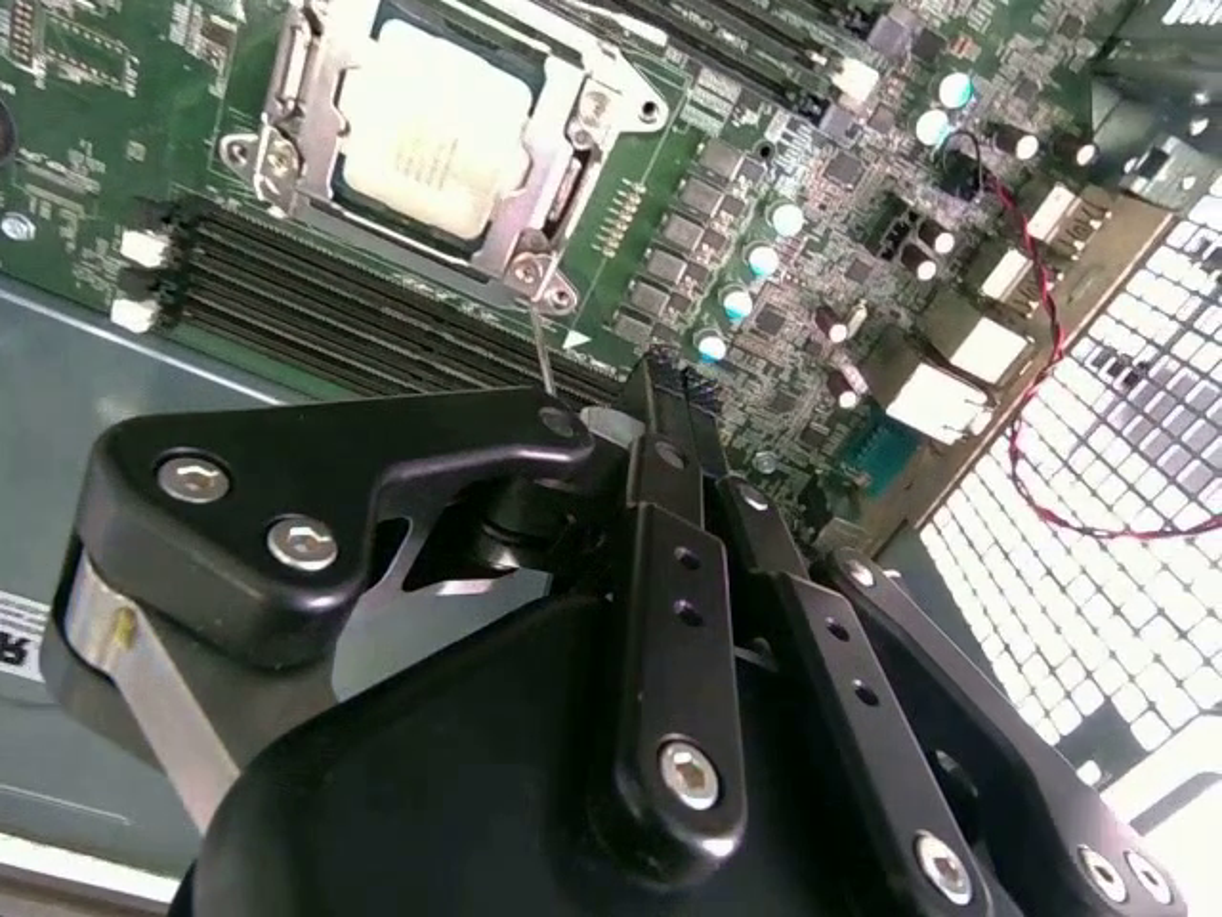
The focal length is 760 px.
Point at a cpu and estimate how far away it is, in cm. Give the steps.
Pixel: (436, 128)
Edge pixels: (341, 91), (521, 176)
Apparent span = sqrt((521 - 341)^2 + (176 - 91)^2) = 199 px
Real span ≈ 4.8 cm
Depth = focal length * real span / apparent span = 760 * 4.8 / 199 = 18.3 cm
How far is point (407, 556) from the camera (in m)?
0.097
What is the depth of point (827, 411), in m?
0.237
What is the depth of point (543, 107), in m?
0.187
